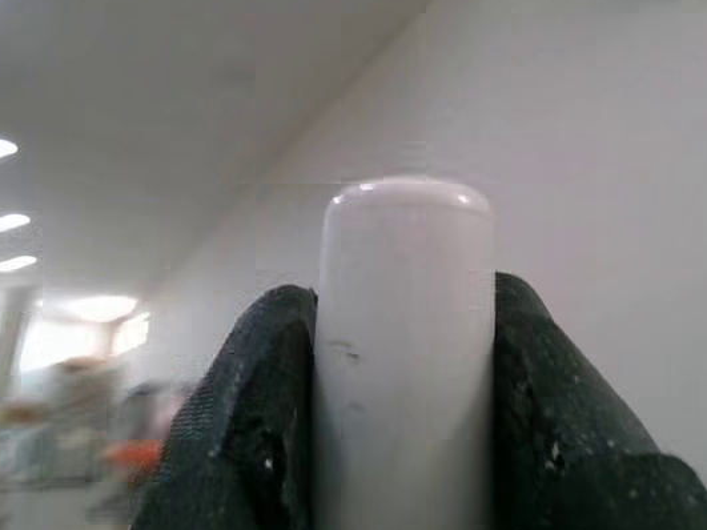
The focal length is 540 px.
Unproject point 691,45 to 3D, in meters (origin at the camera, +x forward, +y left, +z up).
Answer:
(0.759, -0.478, 0.310)

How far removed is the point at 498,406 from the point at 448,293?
0.053ft

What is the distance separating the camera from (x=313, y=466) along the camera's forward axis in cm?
7.3

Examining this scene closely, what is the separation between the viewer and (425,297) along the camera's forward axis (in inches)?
2.81

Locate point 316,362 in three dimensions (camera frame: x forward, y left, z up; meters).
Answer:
(0.077, 0.005, -0.014)

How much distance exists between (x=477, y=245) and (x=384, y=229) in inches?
0.54

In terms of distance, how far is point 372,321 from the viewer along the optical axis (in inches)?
2.82

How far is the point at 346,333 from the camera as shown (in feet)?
0.24

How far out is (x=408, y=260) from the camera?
0.07 meters

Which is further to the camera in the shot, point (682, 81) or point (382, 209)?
point (682, 81)

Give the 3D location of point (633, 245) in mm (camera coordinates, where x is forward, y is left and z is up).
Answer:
(770, -395, 28)

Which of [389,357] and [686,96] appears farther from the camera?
[686,96]

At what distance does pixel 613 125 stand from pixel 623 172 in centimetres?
7.8

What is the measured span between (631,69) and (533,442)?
90.0 centimetres

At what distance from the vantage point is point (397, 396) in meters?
0.07

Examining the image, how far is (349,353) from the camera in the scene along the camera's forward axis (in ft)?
0.24

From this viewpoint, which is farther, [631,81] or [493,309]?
[631,81]

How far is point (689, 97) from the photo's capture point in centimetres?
74.9

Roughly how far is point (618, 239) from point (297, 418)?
812mm

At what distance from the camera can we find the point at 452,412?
70 mm

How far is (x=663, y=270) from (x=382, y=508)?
796 millimetres
